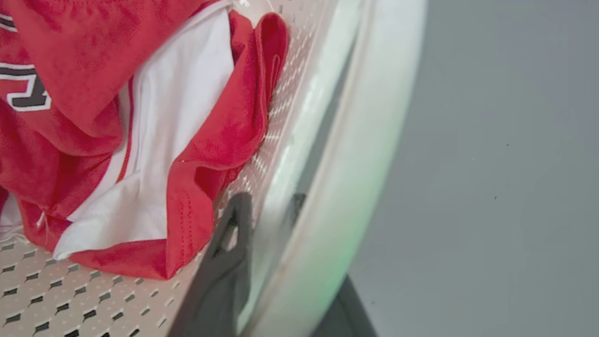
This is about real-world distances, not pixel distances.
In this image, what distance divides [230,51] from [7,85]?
0.115 m

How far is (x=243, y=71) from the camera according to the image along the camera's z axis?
0.191 metres

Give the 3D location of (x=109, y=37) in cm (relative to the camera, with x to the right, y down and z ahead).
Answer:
(-9.7, -6.8, 18.3)

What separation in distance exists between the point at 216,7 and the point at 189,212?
0.381 feet

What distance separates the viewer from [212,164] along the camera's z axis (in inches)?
7.49

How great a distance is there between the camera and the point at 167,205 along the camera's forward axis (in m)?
0.188

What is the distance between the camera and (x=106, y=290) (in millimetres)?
179

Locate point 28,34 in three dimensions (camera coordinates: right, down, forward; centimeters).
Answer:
(-13.4, -6.7, 17.1)

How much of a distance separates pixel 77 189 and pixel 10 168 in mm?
33

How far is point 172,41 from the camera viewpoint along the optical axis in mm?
198

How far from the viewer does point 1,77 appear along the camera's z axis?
17.1 cm

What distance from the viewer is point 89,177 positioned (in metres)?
0.194

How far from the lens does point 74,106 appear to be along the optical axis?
177mm

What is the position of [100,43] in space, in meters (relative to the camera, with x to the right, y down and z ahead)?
(-0.102, -0.064, 0.181)

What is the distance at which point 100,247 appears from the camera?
0.184 m

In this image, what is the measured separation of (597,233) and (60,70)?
44.5 cm

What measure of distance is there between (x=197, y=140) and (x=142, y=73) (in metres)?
0.048

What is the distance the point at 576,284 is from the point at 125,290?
38.9 centimetres
